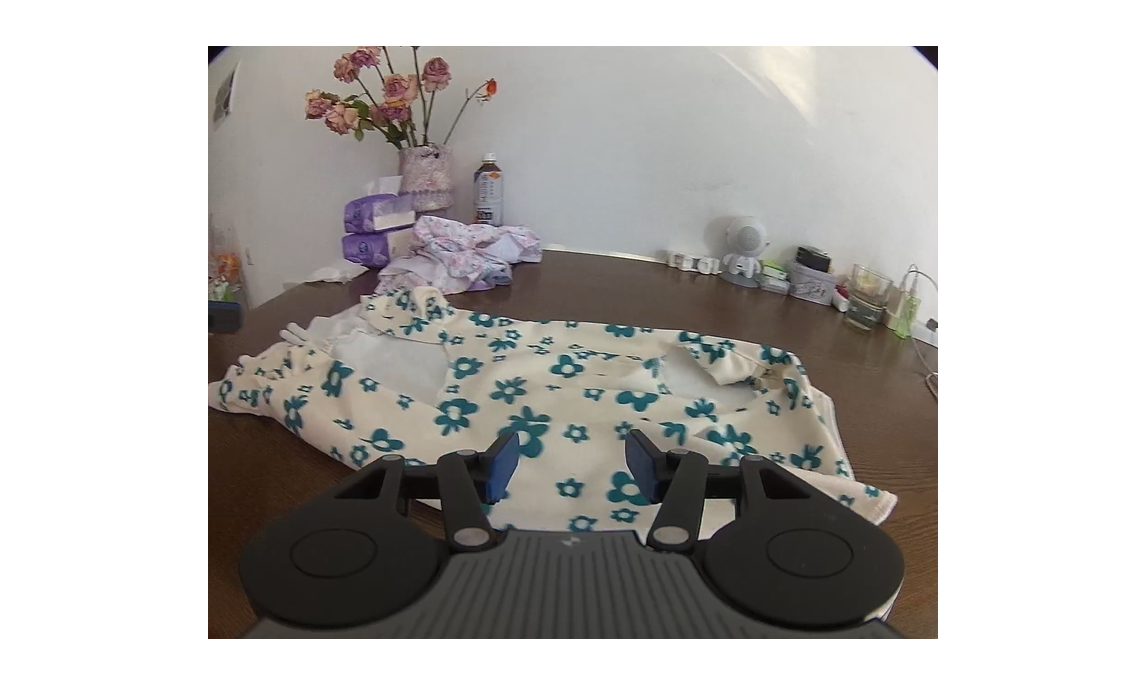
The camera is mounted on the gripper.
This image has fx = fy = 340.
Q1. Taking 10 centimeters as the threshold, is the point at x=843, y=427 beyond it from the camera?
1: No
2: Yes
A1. 2

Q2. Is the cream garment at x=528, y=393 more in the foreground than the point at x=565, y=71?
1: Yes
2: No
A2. 1

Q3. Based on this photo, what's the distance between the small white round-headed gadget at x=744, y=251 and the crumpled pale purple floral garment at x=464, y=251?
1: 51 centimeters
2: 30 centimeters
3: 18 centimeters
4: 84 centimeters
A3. 1

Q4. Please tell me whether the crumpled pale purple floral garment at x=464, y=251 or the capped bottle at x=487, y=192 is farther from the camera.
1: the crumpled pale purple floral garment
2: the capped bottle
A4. 2

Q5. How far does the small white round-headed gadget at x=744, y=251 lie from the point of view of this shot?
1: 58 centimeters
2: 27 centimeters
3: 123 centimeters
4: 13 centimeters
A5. 1

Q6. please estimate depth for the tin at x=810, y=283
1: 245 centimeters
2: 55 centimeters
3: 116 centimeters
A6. 2

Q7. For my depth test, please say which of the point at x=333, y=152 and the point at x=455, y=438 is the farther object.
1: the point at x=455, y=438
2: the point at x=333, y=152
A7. 2

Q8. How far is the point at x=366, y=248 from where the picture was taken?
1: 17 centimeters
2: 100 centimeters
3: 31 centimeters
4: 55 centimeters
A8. 4

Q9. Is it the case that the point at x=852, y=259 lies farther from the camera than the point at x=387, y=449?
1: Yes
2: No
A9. 1

